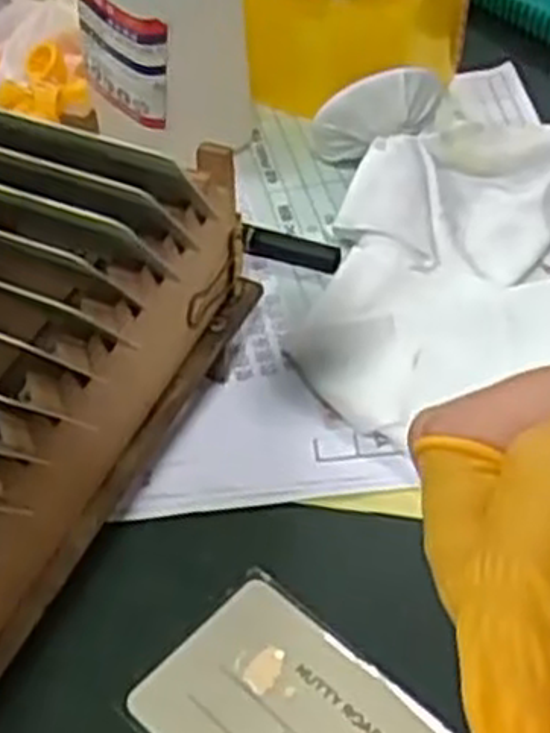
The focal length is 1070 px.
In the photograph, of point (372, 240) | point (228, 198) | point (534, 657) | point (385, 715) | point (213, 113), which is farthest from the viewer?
point (213, 113)

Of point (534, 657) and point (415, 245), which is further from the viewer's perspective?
point (415, 245)

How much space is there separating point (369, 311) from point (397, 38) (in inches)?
5.98

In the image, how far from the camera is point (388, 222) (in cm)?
38.9

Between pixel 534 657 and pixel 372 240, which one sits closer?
pixel 534 657

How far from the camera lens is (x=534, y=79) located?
47.2 centimetres

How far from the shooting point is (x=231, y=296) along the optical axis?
1.191 ft

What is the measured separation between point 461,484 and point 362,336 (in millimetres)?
189

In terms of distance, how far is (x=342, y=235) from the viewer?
0.400m

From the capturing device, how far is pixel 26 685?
0.976 ft

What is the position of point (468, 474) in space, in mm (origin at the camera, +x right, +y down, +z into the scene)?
(32, 18, 182)

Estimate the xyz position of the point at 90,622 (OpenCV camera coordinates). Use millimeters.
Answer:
(-54, 75, 314)

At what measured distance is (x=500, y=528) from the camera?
6.57 inches

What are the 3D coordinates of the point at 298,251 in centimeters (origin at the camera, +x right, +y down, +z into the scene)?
(0.9, -4.3, 40.0)

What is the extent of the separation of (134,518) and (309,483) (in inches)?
2.20

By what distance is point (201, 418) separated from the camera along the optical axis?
359mm

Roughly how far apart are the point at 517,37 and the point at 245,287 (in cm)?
21.6

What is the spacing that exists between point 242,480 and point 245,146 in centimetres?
17.2

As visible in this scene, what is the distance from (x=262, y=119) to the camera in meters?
0.456

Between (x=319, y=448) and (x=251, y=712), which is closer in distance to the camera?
(x=251, y=712)

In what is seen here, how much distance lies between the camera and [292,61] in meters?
0.470

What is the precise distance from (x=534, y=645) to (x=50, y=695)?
17.4 centimetres

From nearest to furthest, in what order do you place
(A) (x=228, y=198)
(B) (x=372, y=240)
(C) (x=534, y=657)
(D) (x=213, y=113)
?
(C) (x=534, y=657), (A) (x=228, y=198), (B) (x=372, y=240), (D) (x=213, y=113)
